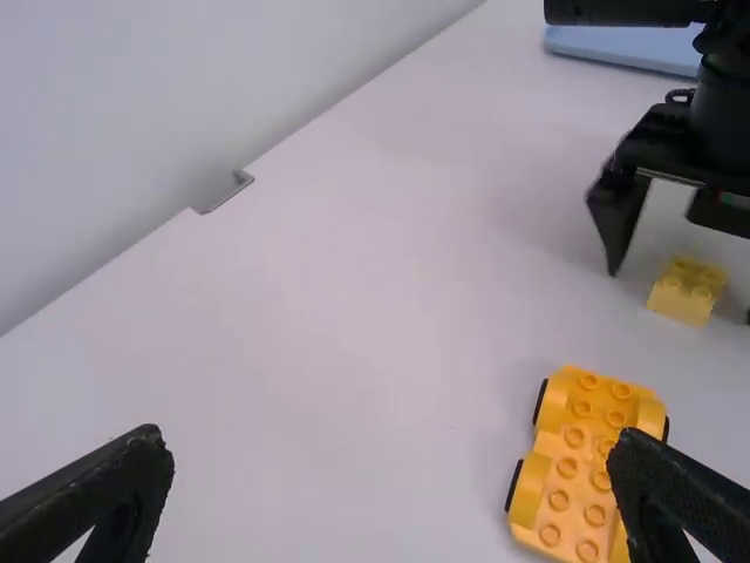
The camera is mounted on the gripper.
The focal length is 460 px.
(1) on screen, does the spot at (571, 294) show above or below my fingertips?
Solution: above
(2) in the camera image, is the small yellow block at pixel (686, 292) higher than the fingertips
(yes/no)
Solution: yes
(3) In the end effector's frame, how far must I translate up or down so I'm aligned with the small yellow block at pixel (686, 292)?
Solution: down by 1.9 in
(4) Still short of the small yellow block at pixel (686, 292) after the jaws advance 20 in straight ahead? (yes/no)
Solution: no
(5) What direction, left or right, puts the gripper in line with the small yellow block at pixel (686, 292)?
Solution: right
